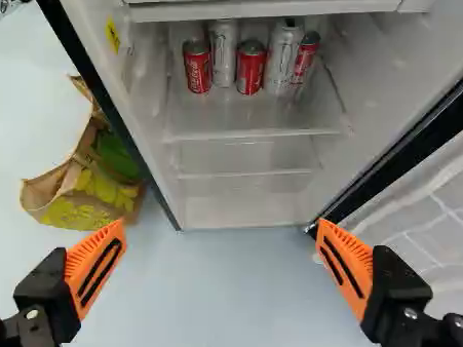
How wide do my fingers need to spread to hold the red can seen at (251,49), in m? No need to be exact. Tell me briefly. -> About 0.05 m across.
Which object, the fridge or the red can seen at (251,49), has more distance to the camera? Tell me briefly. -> The red can sits farther back.
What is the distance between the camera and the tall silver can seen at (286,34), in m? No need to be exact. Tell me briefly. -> Roughly 0.44 m from the viewpoint.
